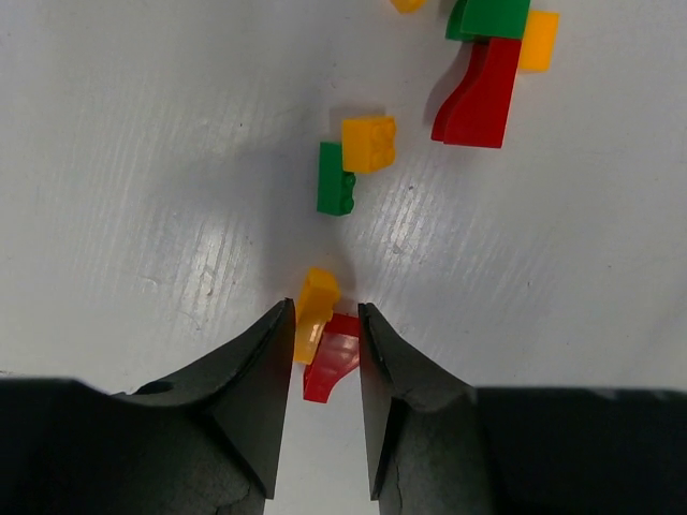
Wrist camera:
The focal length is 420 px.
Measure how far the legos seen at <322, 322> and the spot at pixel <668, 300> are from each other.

around 14.8 cm

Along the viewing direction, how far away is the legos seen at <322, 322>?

around 15.1 cm

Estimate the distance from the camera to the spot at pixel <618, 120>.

around 14.8 cm

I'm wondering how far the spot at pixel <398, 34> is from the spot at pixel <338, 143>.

around 3.9 cm

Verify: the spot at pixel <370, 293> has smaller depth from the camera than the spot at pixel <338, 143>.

nope

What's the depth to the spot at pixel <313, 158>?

around 14.5 cm

